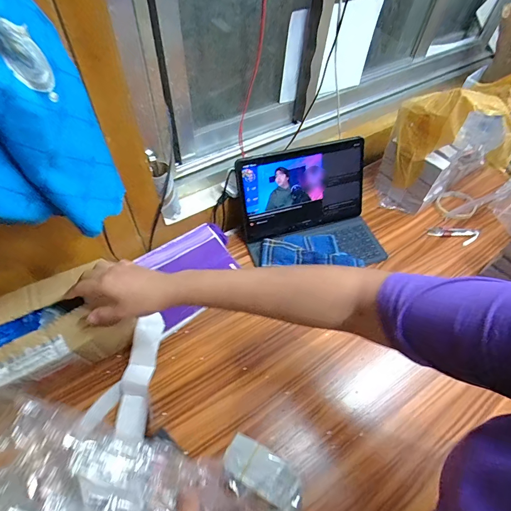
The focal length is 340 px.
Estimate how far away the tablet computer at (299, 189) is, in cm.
67.5
